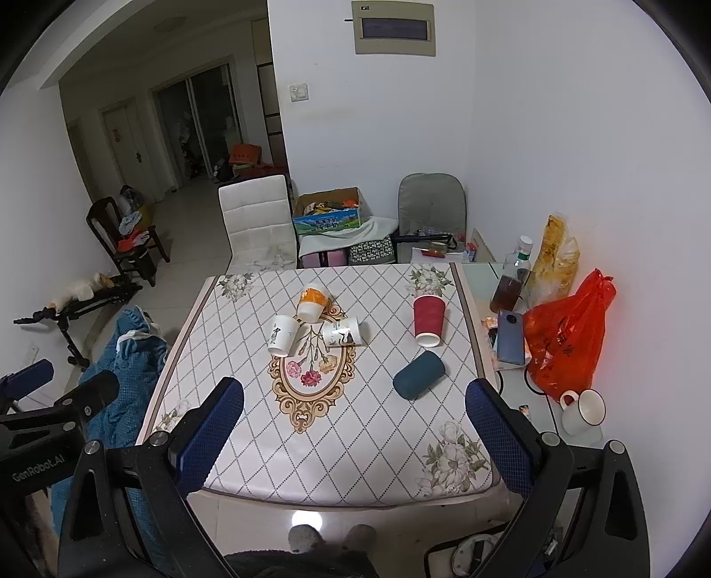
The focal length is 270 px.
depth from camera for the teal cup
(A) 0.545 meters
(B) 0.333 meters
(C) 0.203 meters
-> A
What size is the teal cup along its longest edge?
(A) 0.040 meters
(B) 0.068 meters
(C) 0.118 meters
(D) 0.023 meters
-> C
